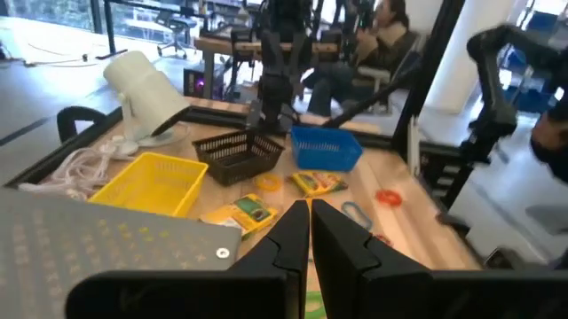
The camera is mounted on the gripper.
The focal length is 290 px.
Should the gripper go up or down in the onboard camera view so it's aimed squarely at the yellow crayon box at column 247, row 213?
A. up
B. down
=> B
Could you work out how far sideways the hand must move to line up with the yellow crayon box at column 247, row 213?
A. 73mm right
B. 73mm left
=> B
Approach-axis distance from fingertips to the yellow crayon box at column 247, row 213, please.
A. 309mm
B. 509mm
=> A
